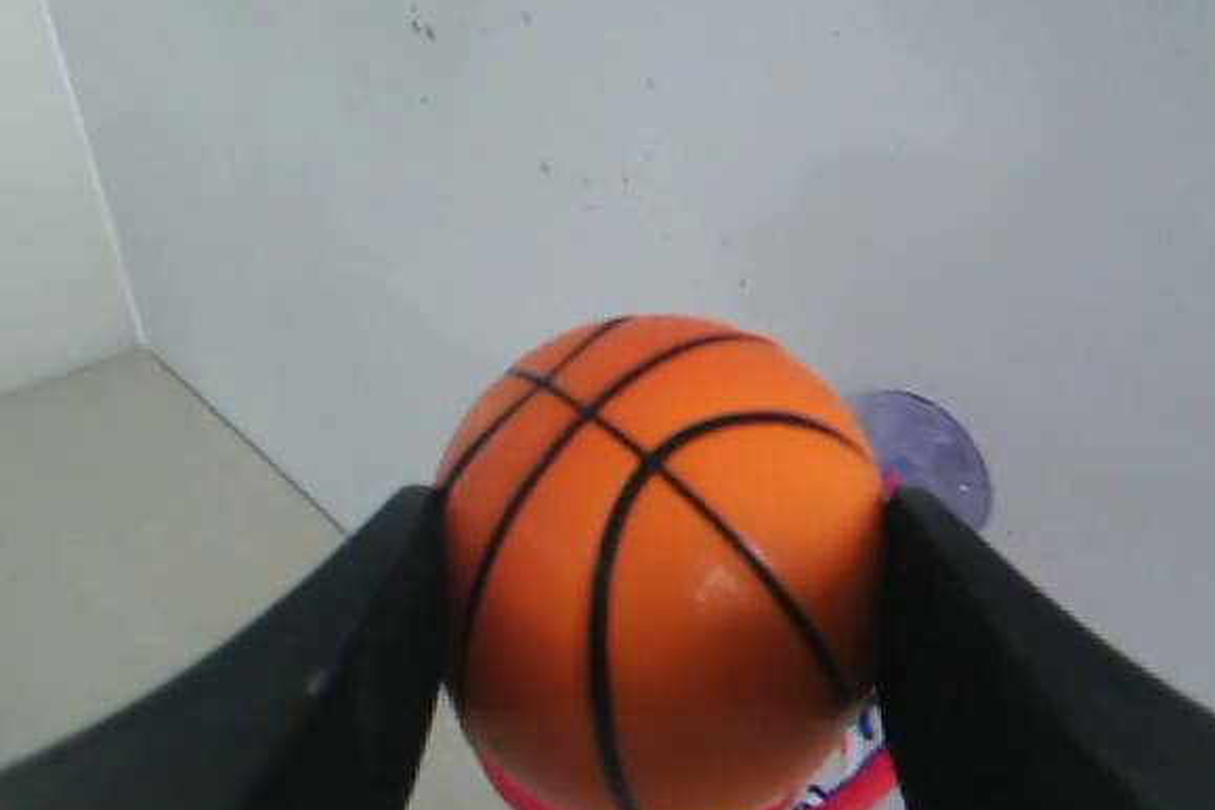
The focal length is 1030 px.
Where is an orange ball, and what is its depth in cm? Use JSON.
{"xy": [664, 492], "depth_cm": 10.1}
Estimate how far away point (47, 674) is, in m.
0.512
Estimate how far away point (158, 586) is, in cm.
56.1
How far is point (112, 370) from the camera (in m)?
0.757
